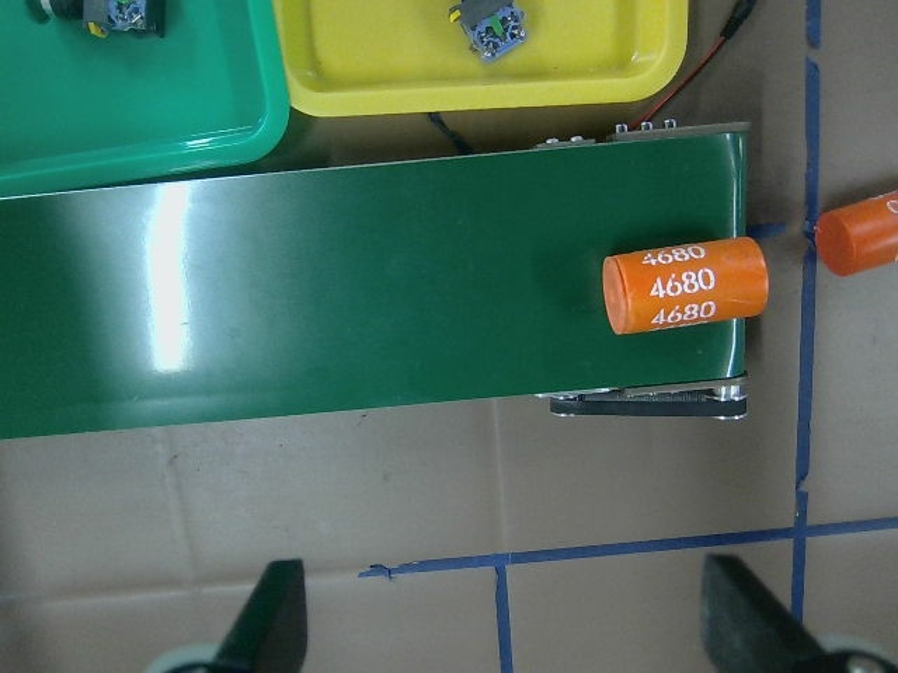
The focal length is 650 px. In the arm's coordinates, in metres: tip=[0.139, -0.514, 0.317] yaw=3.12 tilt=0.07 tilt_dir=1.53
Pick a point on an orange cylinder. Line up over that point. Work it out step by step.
Orange cylinder: pixel (691, 283)
Where the gripper would land: (473, 366)
Gap right in the image ≈ 0.121 m
Gap up in the image ≈ 0.053 m
Image right, in the arm's axes = (cos(yaw), sin(yaw)) = (cos(3.12), sin(3.12)) = (-1.000, 0.022)
Image up, in the arm's axes = (-sin(yaw), cos(yaw)) = (-0.022, -1.000)
Move = gap right × image right + gap up × image up = 0.121 × (-1.000, 0.022) + 0.053 × (-0.022, -1.000) = (-0.122, -0.050) m
Target = tip + move = (0.139, -0.514) + (-0.122, -0.050) = (0.017, -0.564) m
Length of the move = √((-0.122)² + (-0.050)²) = 0.132 m
Already lined up (within 0.02 m)? 0.132 ≥ 0.02, so no
